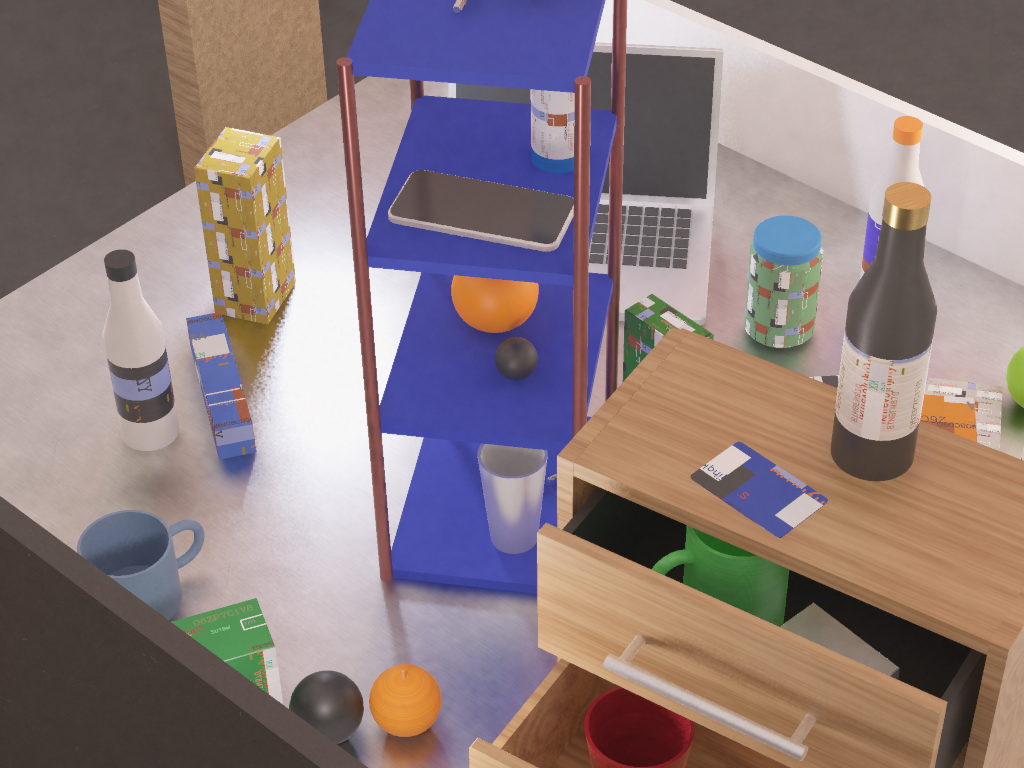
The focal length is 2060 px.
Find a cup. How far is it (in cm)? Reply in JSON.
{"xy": [512, 494], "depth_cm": 194.1}
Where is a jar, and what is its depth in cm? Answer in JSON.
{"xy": [783, 281], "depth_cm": 217.7}
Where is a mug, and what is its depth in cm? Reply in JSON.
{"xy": [139, 550], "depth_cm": 200.0}
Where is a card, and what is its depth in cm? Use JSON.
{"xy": [759, 489], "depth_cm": 146.4}
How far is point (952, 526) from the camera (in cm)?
143.6
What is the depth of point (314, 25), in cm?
345.7
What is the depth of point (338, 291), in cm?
233.1
